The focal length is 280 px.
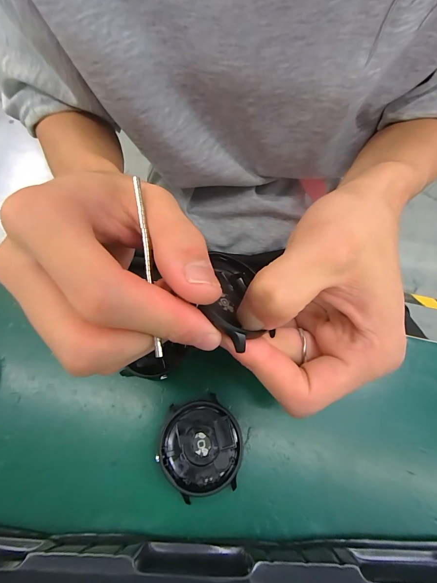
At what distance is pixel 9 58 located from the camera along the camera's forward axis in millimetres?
260

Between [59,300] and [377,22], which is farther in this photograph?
[377,22]

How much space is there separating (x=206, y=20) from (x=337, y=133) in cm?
14.3

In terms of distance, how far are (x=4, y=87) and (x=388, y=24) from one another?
1.130ft

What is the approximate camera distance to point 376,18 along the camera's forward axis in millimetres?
184

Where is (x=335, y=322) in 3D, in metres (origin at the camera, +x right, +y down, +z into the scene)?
(0.055, 0.015, 0.129)

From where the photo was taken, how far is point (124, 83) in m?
0.23

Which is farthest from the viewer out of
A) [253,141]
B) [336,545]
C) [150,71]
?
[253,141]

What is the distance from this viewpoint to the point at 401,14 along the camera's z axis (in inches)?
7.02

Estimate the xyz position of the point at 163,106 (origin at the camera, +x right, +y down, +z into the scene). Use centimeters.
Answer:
(-5.0, -16.9, 25.8)

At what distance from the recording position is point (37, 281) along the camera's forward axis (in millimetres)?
103

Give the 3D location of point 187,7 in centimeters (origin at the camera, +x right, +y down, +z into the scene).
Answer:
(-2.1, -19.5, 19.5)

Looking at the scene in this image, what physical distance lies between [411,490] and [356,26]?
0.958ft

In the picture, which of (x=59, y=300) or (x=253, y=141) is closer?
(x=59, y=300)

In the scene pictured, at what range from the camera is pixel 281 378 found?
112 mm

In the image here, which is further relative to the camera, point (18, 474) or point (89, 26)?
point (89, 26)

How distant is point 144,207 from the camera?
4.66 inches

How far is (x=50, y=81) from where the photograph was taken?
0.860 feet

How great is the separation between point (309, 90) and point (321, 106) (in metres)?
0.02

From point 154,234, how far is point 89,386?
0.11 metres

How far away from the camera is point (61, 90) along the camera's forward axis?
0.27 metres

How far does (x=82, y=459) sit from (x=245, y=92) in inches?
11.56

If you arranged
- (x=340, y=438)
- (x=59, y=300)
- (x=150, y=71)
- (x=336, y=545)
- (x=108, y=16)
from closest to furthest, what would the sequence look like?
(x=59, y=300) → (x=336, y=545) → (x=340, y=438) → (x=108, y=16) → (x=150, y=71)
